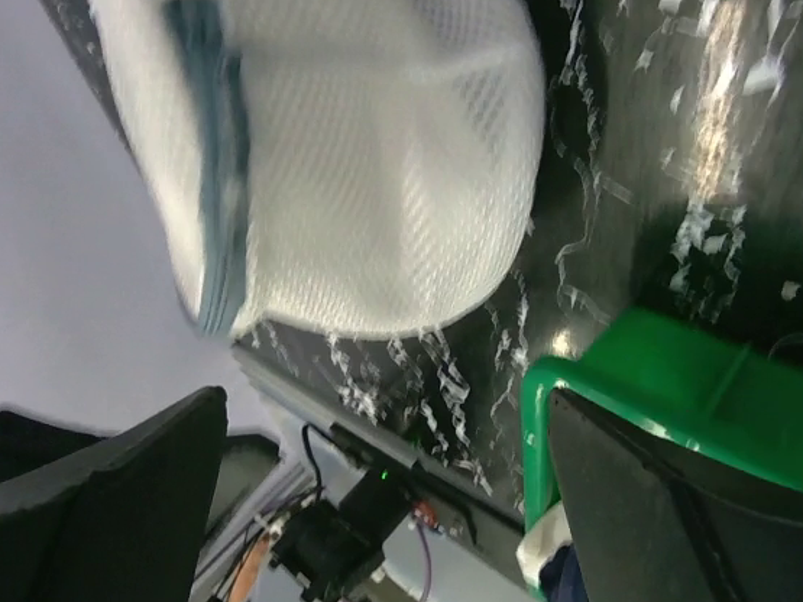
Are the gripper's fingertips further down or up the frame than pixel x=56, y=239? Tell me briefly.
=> In the frame, the gripper's fingertips appear further down.
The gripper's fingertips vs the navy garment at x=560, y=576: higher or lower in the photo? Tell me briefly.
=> In the photo, the gripper's fingertips appear higher than the navy garment at x=560, y=576.
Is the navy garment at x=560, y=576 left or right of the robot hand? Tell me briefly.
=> My answer: right.
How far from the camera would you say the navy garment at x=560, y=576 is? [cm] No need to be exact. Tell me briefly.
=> Its depth is about 26 centimeters.
